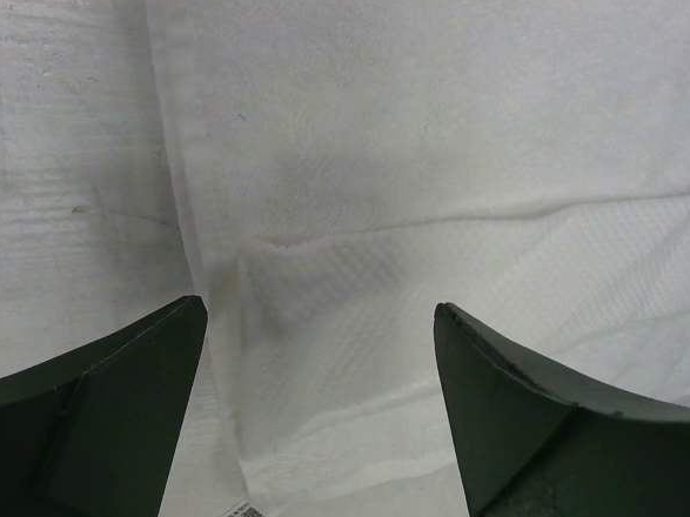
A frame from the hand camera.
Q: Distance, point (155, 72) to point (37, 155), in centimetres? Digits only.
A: 4.4
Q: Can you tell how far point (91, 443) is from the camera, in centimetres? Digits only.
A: 8.1
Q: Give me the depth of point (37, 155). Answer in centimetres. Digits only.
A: 13.6
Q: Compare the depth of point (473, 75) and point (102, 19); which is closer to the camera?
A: point (102, 19)
